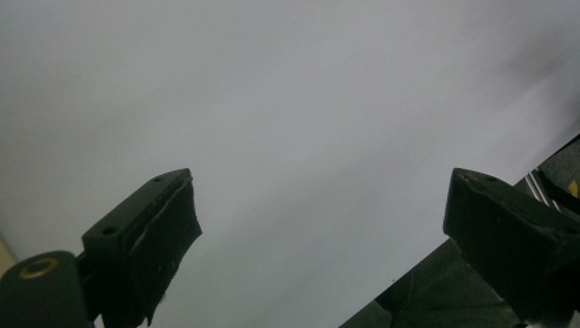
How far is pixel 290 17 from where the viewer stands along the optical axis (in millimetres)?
261

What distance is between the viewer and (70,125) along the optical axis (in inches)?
8.25

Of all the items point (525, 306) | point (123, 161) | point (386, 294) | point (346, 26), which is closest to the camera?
point (525, 306)

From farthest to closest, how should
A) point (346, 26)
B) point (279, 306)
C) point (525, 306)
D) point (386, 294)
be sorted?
point (386, 294) > point (346, 26) > point (279, 306) > point (525, 306)

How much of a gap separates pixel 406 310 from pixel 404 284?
3.5cm

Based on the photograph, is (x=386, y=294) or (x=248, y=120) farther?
(x=386, y=294)

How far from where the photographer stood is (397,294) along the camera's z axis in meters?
0.42

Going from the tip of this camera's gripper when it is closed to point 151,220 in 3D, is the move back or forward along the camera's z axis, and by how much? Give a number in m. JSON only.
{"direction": "back", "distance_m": 0.043}

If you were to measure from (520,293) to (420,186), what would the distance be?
231 millimetres

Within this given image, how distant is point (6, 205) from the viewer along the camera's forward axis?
19.7cm

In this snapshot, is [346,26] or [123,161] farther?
[346,26]

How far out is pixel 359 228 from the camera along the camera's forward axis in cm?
26.6

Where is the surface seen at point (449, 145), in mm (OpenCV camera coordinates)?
(161, -19, 298)

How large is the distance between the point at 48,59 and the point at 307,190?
214 mm

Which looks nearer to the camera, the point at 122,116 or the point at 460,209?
the point at 460,209

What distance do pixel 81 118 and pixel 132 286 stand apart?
19.8 centimetres

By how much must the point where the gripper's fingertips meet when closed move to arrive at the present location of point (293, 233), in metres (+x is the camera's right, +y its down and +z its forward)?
(-0.007, 0.050, 0.136)

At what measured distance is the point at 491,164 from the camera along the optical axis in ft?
1.02

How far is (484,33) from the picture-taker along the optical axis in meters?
0.32

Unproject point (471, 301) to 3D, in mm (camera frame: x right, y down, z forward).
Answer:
(242, 183, 393)

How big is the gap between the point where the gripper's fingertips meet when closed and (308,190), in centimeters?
14.2

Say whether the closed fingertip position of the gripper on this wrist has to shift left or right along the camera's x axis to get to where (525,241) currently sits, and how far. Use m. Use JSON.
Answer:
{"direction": "right", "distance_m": 0.043}

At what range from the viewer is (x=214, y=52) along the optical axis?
0.788ft

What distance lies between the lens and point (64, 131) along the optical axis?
20.8 cm

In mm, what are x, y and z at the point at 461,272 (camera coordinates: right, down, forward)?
(233, 148, 401)

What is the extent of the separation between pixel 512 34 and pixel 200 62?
13.45 inches
